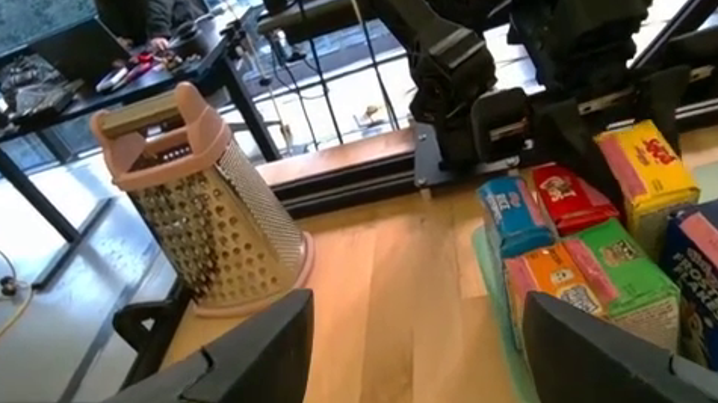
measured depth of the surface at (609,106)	35.5 cm
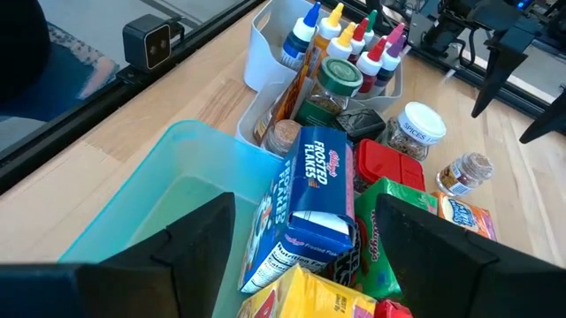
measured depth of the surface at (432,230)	7.5 cm
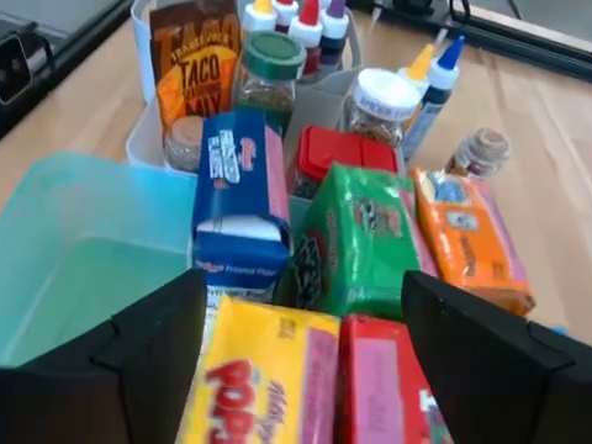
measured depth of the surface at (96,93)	36.1 cm
